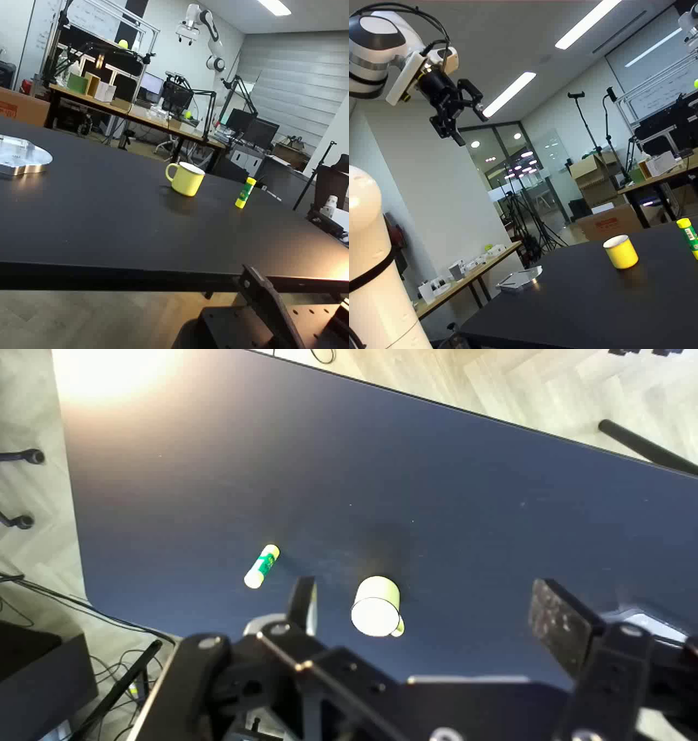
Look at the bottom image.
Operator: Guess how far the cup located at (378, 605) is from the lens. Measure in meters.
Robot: Approximately 0.747 m.
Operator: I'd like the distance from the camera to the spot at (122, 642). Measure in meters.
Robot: Its depth is about 2.208 m.
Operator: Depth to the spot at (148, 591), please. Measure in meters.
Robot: Looks like 0.944 m.
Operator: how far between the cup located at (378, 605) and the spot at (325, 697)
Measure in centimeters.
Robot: Somewhere around 66.3 cm.
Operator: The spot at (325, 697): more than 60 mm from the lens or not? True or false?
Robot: true
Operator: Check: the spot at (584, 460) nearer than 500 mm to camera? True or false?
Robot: false
